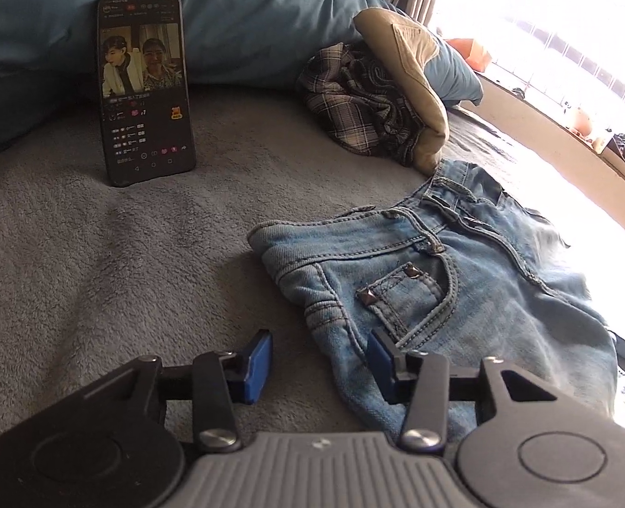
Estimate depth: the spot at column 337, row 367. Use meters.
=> Roughly 0.146 meters.
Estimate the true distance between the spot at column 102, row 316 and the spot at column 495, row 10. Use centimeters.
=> Roughly 254.1 centimeters.
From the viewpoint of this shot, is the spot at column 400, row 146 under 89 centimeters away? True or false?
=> True.
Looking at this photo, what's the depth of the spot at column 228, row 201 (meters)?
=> Roughly 0.227 meters.
